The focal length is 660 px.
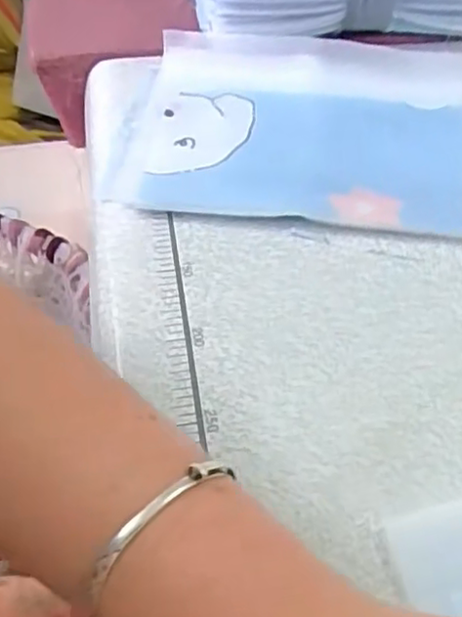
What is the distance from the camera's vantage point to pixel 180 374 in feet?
1.071

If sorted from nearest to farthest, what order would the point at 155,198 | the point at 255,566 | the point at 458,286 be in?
the point at 255,566 < the point at 458,286 < the point at 155,198

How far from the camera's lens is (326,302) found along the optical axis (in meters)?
0.358

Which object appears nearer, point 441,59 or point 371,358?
point 371,358

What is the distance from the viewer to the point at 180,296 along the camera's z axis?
36.0 cm

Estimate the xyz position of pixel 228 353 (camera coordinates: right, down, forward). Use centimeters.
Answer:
(-0.1, 2.3, 33.4)

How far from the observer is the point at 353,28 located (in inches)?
20.82

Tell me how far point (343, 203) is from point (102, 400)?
0.225 metres

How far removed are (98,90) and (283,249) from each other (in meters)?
0.226

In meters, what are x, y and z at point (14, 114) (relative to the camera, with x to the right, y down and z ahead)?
(-0.477, -0.429, 1.509)

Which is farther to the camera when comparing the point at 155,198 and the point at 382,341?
the point at 155,198

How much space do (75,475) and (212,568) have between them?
0.172 ft

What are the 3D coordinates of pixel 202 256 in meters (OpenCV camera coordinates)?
(-0.016, -0.030, 0.382)

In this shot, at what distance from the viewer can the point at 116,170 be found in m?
0.428

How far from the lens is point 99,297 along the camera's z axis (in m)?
0.370

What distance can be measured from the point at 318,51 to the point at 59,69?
0.202m

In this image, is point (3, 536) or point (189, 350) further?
point (189, 350)

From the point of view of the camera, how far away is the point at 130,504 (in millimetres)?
212

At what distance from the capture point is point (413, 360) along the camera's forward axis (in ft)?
1.082

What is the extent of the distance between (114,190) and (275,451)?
7.98 inches

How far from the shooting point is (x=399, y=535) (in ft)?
0.875

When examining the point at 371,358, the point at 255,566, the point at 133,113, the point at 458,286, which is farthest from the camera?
the point at 133,113
